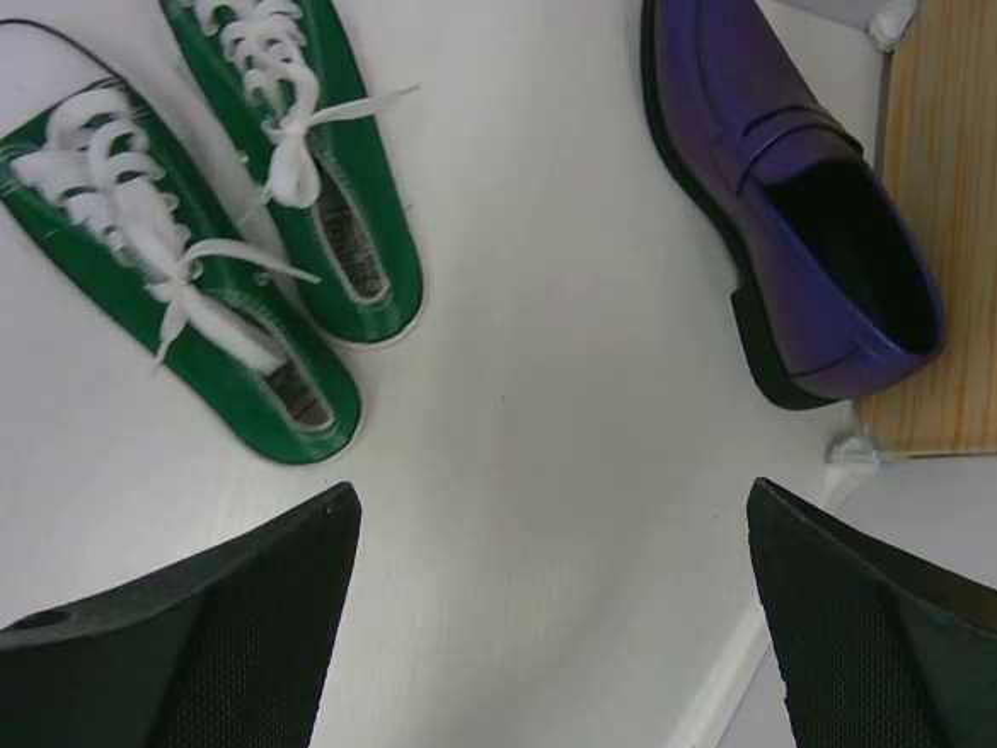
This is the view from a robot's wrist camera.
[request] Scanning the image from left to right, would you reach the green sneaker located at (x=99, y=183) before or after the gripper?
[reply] Before.
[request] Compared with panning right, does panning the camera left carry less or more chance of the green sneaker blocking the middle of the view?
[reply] More.
